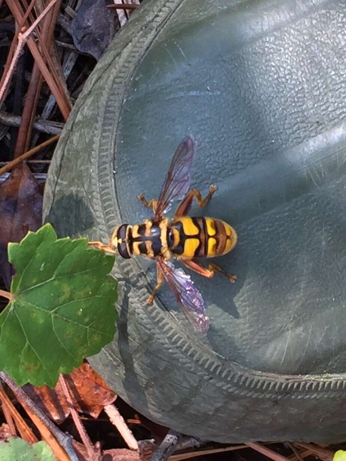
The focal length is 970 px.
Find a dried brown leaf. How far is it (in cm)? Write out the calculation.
Location: (80, 393)
Edges: (33, 400), (112, 391)
Apparent span = sqrt((112 - 33)^2 + (400 - 391)^2) = 80 px
True span: about 1.9 cm
Depth = focal length * true span / apparent span = 970 * 1.9 / 80 = 23.0 cm
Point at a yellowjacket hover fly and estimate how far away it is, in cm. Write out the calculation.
Location: (177, 237)
Edges: (181, 141), (195, 328)
Apparent span = sqrt((195 - 181)^2 + (328 - 141)^2) = 188 px
True span: about 3.4 cm
Depth = focal length * true span / apparent span = 970 * 3.4 / 188 = 17.5 cm
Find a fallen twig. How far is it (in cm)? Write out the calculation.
Location: (121, 426)
Edges: (107, 405), (136, 449)
Apparent span = sqrt((136 - 107)^2 + (449 - 405)^2) = 53 px
True span: about 1.3 cm
Depth = focal length * true span / apparent span = 970 * 1.3 / 53 = 23.8 cm
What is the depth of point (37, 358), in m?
0.184
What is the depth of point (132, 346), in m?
0.188
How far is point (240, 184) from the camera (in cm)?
17.8
